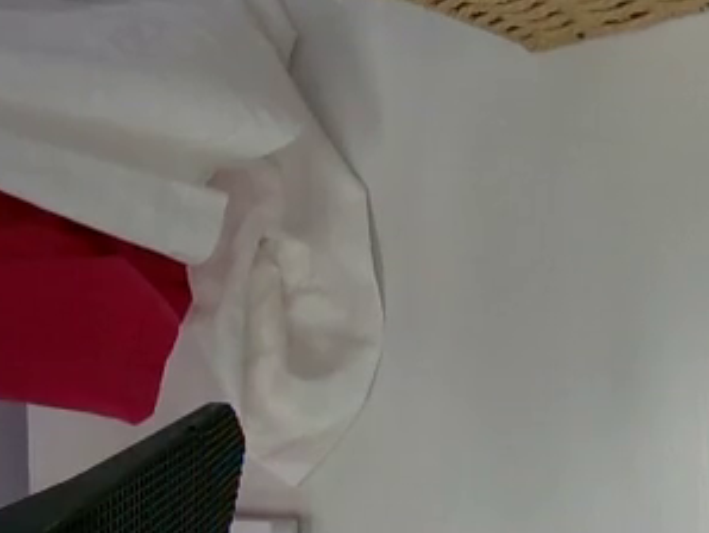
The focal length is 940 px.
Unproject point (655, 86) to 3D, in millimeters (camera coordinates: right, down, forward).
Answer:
(159, -95, 478)

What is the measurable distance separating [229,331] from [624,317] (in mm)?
288

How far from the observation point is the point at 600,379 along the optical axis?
494 millimetres

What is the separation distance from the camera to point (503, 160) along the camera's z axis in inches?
21.47

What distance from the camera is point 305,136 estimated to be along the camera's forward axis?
2.093 ft

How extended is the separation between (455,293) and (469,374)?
50 mm

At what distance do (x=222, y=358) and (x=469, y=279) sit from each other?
0.207 metres

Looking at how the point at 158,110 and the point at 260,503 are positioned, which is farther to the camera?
the point at 260,503

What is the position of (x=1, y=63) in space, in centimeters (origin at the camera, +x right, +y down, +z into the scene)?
(-15.6, -9.1, 45.1)

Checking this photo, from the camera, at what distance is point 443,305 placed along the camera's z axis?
22.50 inches

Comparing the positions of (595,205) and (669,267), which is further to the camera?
(595,205)

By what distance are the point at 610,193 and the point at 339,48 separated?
23.5 centimetres

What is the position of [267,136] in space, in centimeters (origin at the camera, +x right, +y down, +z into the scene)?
(-4.6, -7.1, 53.3)

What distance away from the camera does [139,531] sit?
0.375 feet

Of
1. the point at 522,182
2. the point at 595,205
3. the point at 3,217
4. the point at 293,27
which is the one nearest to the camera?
the point at 595,205

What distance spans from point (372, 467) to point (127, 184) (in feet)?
0.791

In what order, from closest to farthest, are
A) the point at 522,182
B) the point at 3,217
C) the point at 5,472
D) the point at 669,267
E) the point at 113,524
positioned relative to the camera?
the point at 113,524 < the point at 669,267 < the point at 522,182 < the point at 3,217 < the point at 5,472

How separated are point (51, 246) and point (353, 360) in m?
0.191

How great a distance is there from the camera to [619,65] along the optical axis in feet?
1.619

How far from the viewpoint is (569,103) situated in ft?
1.689

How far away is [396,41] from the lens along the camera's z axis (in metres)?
0.607

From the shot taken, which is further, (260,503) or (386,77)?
(260,503)

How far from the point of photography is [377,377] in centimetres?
60.7
